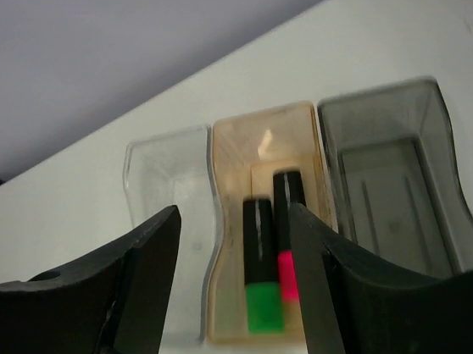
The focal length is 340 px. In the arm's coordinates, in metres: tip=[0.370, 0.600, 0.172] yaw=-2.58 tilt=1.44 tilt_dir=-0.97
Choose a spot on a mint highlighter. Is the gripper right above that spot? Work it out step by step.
Mint highlighter: at (264, 297)
Spot straight below the gripper: (282, 272)
Offset right in the image ≈ -0.014 m
Offset up in the image ≈ -0.016 m
Image right, in the arm's axes = (cos(yaw), sin(yaw)) = (cos(-2.58), sin(-2.58)) = (-0.846, -0.533)
Image up, in the arm's axes = (-sin(yaw), cos(yaw)) = (0.533, -0.846)
Move = offset right × image right + offset up × image up = -0.014 × (-0.846, -0.533) + (-0.016) × (0.533, -0.846) = (0.003, 0.021) m
New position = tip + move = (0.370, 0.600) + (0.003, 0.021) = (0.373, 0.621) m
Distance to move = √(0.003² + 0.021²) = 0.021 m
Lined up (within 0.02 m)? 0.021 ≥ 0.02, so no
